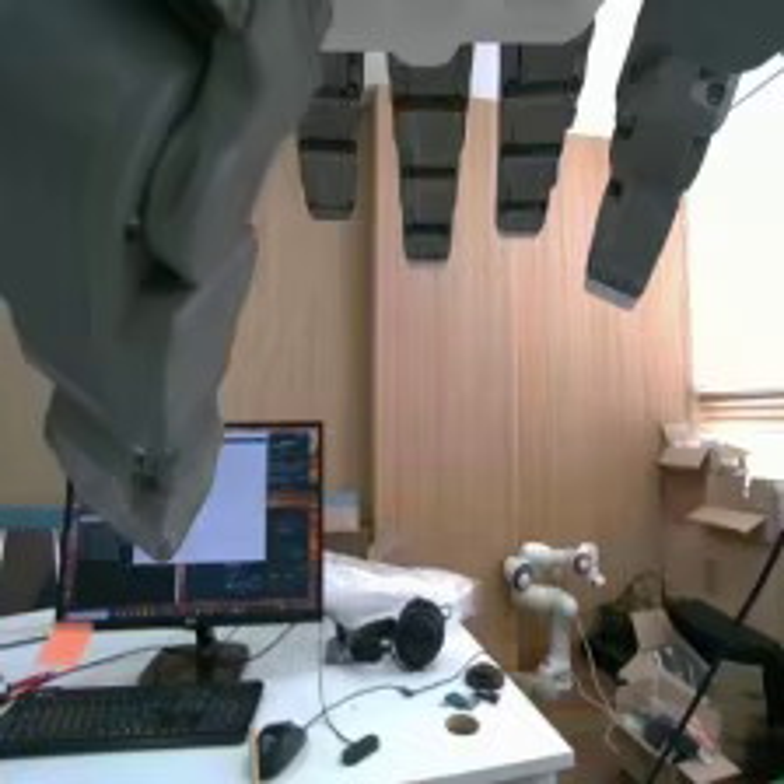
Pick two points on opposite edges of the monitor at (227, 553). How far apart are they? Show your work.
Real span: about 52.6 cm
Edges: (64, 553), (320, 553)
Apparent span = 320 - 64 = 256 px
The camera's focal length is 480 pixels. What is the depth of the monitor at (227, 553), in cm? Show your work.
Depth = focal length * real span / apparent span = 480 * 52.6 / 256 = 98.6 cm
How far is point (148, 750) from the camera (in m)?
0.77
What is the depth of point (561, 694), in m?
2.54
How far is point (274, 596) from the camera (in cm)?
100.7
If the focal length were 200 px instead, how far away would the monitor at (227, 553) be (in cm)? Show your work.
Depth = focal length * real span / apparent span = 200 * 52.6 / 256 = 41.1 cm
